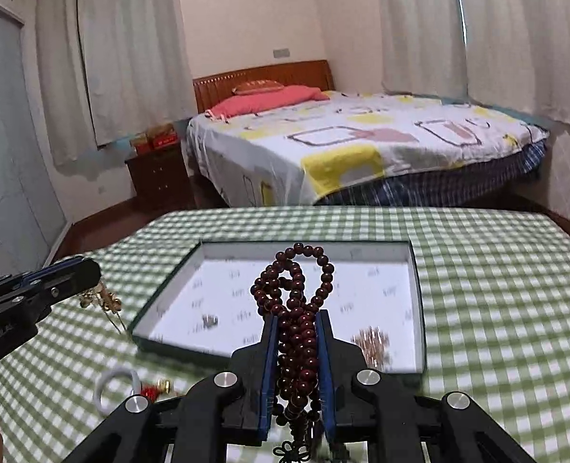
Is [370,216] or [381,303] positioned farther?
[370,216]

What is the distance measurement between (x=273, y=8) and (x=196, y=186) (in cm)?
193.5

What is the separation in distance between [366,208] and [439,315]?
1.097ft

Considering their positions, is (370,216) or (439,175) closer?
(370,216)

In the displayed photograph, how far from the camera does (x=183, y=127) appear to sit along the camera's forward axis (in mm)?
2361

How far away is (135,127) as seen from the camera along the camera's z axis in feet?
6.995

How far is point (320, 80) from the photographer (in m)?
2.718

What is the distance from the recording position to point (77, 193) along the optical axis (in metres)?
2.196

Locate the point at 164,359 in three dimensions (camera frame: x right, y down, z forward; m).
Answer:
(-0.145, 0.150, 0.304)

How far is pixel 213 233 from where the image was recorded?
0.611 metres

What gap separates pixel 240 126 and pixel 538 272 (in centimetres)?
144.2

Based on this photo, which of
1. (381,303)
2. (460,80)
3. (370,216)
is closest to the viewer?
(381,303)

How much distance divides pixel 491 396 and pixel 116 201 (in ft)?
9.387

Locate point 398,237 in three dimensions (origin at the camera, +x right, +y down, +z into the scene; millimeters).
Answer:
(194, 8, 478)

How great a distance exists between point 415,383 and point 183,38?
268.4 centimetres

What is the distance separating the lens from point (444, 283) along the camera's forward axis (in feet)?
1.113

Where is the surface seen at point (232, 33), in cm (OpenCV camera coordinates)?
(-50.8, -185.5, 226.4)

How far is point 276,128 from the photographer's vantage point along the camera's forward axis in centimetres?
112.4

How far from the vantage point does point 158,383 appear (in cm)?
26.8

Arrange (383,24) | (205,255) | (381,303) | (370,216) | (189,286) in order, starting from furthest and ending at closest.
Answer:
(383,24) > (370,216) > (205,255) > (189,286) > (381,303)

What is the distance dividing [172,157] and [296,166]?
1.790 meters

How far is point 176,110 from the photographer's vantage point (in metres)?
2.246
